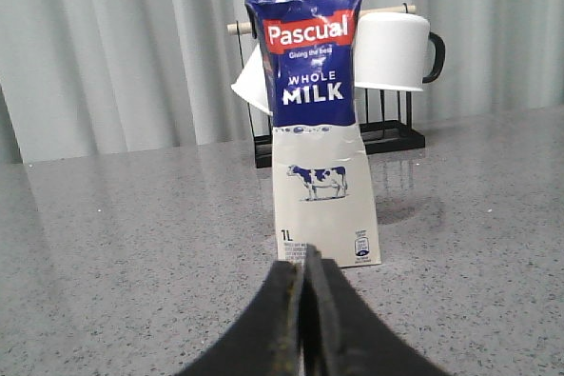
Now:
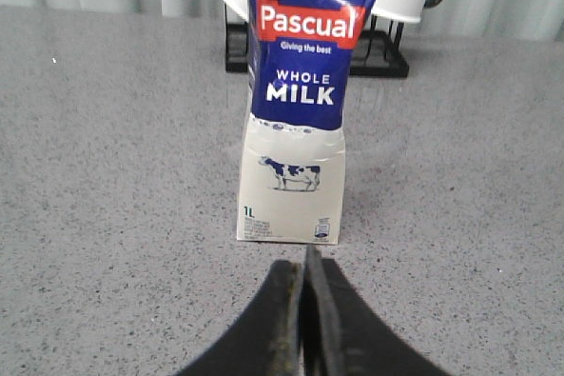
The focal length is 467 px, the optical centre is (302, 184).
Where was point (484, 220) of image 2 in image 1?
[529, 227]
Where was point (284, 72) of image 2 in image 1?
[296, 78]
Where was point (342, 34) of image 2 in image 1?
[339, 33]
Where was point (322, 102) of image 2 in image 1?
[333, 97]
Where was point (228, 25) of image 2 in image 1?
[255, 138]
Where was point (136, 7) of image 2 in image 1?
[175, 143]
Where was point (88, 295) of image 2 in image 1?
[139, 331]
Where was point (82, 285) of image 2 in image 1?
[132, 325]
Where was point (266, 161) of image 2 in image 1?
[294, 170]
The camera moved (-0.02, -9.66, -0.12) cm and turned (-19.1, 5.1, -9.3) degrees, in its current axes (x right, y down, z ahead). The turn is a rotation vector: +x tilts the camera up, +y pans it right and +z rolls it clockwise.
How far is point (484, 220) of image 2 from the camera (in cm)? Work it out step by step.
Match in image 1: (529, 227)
Lens distortion: small
Without the rotation = (529, 227) rotated by (19.1, -5.1, 9.3) degrees = (485, 104)
Shift in y = 104 - 220 = -116 px
Pixels from centre = 104 - 184 = -80 px
Depth = (focal length × move down - pixels from centre × move ahead) / shift = (467 × (-9.66) - (-80) × (-0.12)) / (-116) = (-4511.22 - 9.6) / (-116) = -4520.82 / (-116) = 39.0 cm
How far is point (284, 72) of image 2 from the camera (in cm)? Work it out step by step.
Match in image 1: (296, 78)
Lens distortion: small
Without the rotation = (296, 78) rotated by (19.1, -5.1, 9.3) degrees = (284, -110)
Shift in y = -110 - 72 = -182 px
Pixels from centre = -110 - 184 = -294 px
Depth = (focal length × move down - pixels from centre × move ahead) / shift = (467 × (-9.66) - (-294) × (-0.12)) / (-182) = (-4511.22 - 35.28) / (-182) = -4546.5 / (-182) = 25.0 cm
